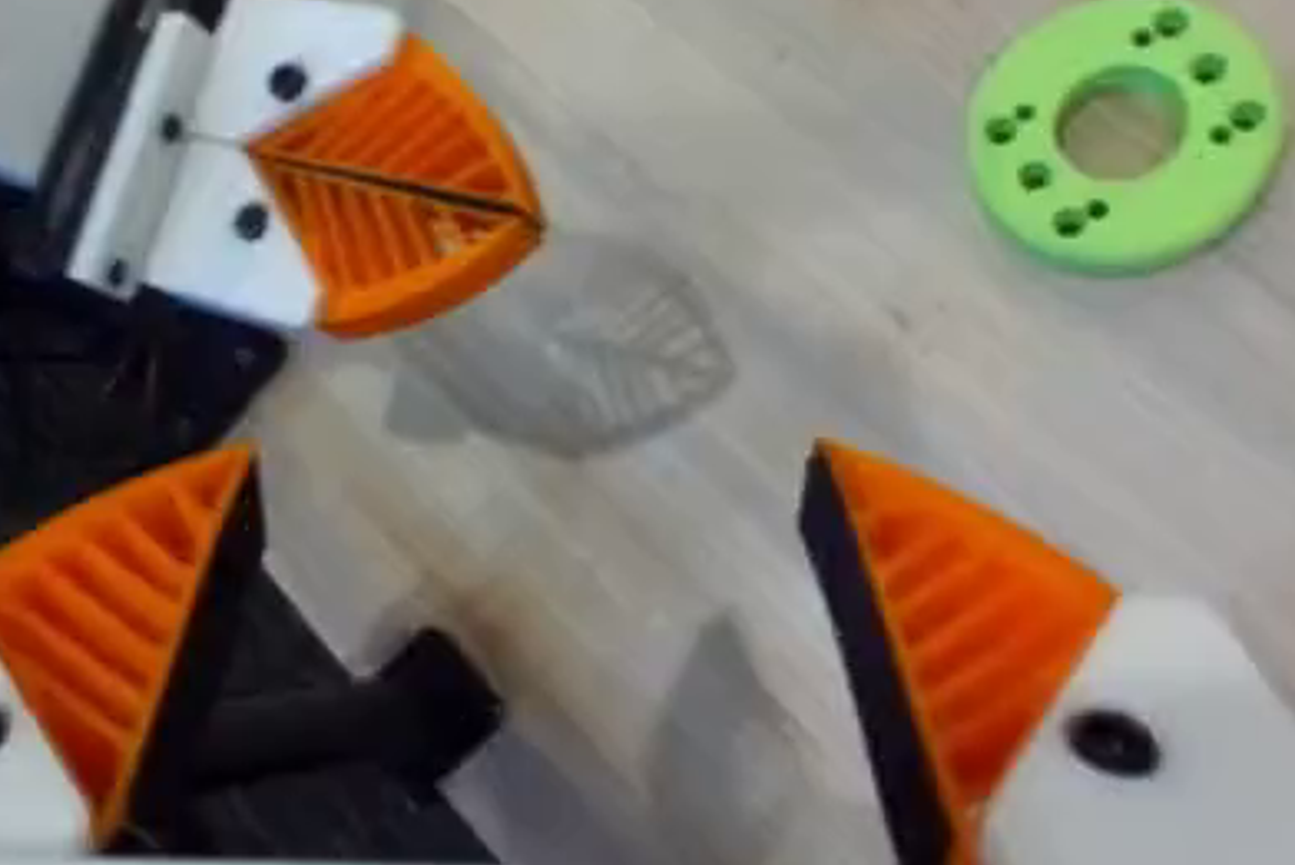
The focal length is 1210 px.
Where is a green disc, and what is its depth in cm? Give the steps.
Position in the image: (1160, 44)
Opposite edges: (1057, 15), (1194, 249)
Span in the image = √((1194 - 1057)² + (249 - 15)²) = 271 px
True span ≈ 8.9 cm
Distance = focal length · true span / span in the image = 1210 · 8.9 / 271 = 39.7 cm
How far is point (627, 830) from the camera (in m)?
0.427
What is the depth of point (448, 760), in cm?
43.3
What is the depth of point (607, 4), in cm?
47.9
